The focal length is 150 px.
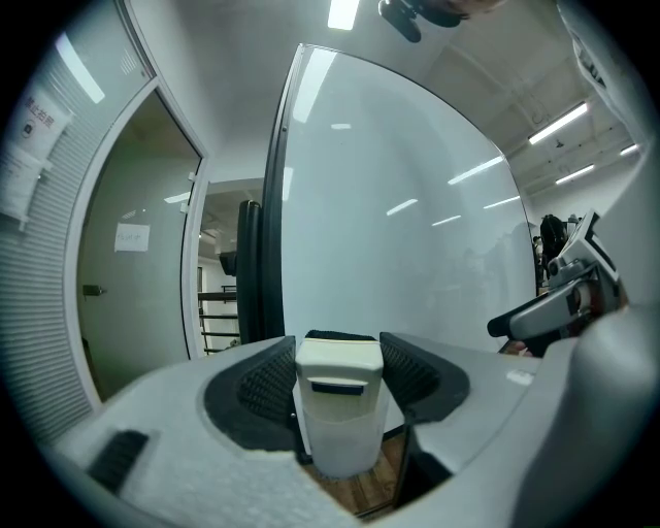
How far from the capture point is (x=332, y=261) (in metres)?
0.159

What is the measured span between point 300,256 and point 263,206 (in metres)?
0.062

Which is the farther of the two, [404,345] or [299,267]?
[299,267]

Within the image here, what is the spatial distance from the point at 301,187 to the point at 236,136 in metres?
2.217

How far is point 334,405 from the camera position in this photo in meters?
0.075

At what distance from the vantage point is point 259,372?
0.054 meters

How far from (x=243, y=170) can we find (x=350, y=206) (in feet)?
5.968

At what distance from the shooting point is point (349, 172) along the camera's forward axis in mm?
177

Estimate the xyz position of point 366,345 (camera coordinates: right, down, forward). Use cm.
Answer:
(2.0, 5.0, 8.6)

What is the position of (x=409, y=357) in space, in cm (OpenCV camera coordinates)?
(3.6, 4.5, 6.2)

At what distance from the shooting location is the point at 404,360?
6.5cm

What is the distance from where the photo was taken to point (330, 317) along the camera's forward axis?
152 mm

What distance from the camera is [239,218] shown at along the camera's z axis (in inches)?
5.05

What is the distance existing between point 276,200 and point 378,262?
130mm

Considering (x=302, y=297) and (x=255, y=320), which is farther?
(x=302, y=297)

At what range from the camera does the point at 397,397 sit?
0.064 meters

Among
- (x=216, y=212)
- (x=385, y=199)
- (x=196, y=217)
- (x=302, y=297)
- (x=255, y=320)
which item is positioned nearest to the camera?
(x=255, y=320)

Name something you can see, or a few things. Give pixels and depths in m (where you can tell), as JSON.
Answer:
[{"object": "eraser", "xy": [338, 362], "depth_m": 0.074}, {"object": "translucent box", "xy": [345, 446]}]
